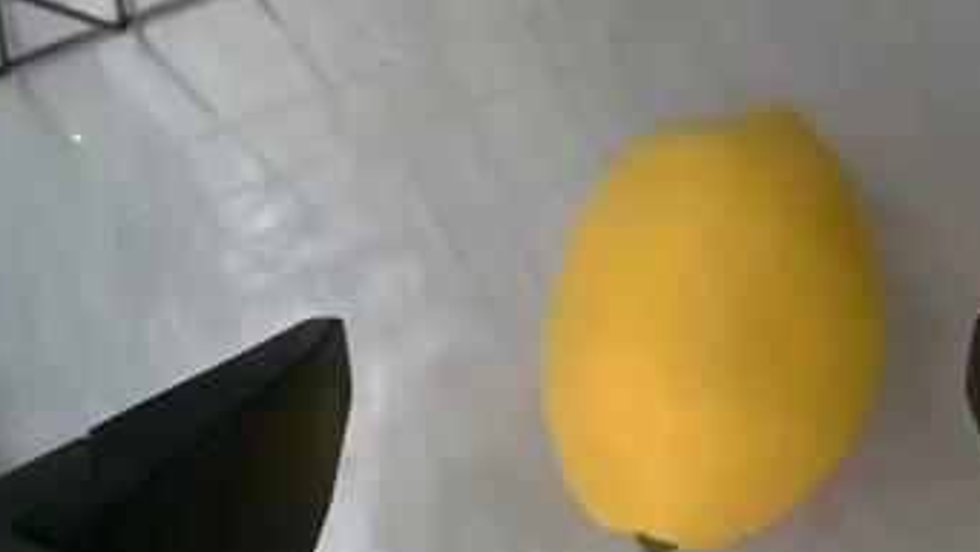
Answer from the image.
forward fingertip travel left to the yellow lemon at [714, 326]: 0.7 centimetres
